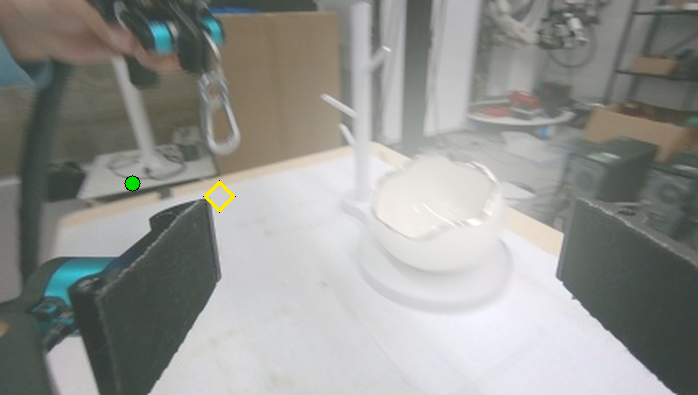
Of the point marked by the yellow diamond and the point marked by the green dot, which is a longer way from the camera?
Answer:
point marked by the green dot
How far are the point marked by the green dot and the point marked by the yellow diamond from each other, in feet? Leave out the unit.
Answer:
6.0
